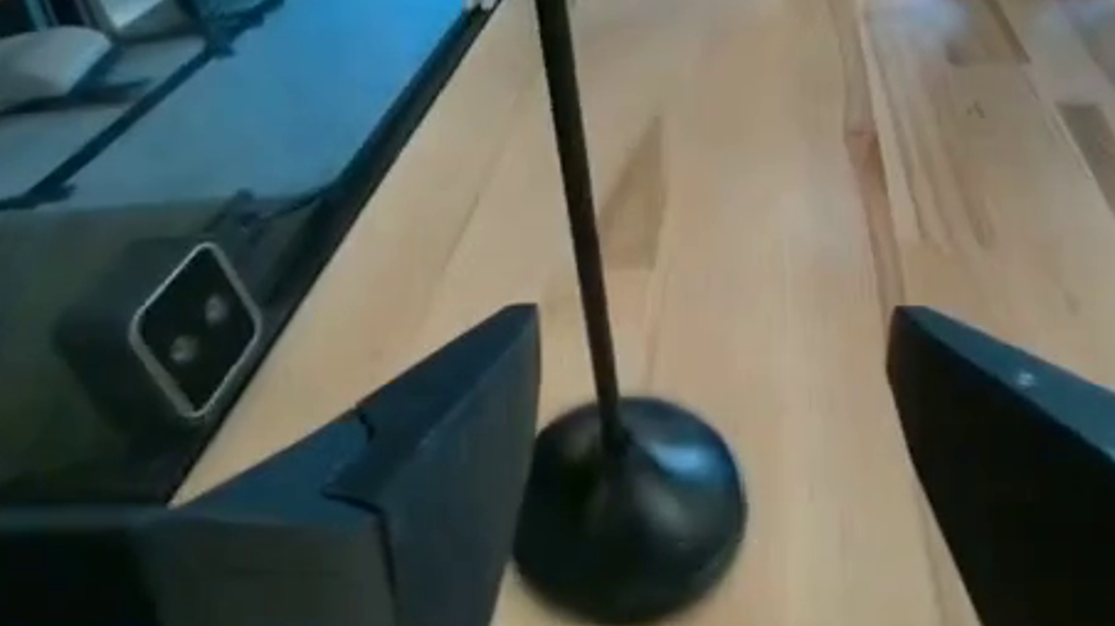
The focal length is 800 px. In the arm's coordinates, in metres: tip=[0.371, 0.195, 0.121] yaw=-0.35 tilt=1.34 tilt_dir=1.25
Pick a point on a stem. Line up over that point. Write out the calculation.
Stem: at (568, 146)
Going straight down, the gripper lands: below the image
Gap right in the image ~ -0.028 m
Gap up in the image ~ 0.053 m
Image right, in the arm's axes = (cos(yaw), sin(yaw)) = (cos(-0.35), sin(-0.35)) = (0.939, -0.343)
Image up, in the arm's axes = (-sin(yaw), cos(yaw)) = (0.343, 0.939)
Move = gap right * image right + gap up * image up = -0.028 * (0.939, -0.343) + 0.053 * (0.343, 0.939) = (-0.008, 0.059) m
Target = tip + move = (0.371, 0.195) + (-0.008, 0.059) = (0.363, 0.254) m
Length of the move = sqrt((-0.008)**2 + 0.059**2) = 0.060 m
Lined up to begin with (within 0.02 m)? 0.060 >= 0.02, so no
